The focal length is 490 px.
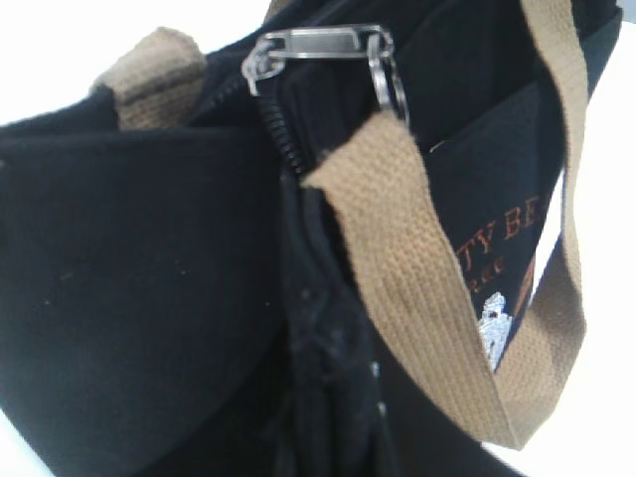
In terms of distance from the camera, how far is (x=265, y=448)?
0.220ft

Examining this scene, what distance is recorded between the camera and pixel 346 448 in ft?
0.248

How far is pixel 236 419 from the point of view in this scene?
0.247 ft

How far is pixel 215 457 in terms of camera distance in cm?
6.5

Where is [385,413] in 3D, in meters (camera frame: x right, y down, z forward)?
(0.010, 0.030, 0.078)

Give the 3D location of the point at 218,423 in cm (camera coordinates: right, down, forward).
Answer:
(-1.5, 3.0, 7.4)

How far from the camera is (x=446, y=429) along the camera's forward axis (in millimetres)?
74

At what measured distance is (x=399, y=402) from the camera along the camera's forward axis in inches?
3.18

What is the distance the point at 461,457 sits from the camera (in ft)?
0.217

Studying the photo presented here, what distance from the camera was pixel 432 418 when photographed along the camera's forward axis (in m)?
0.077

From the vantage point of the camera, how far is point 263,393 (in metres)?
0.083
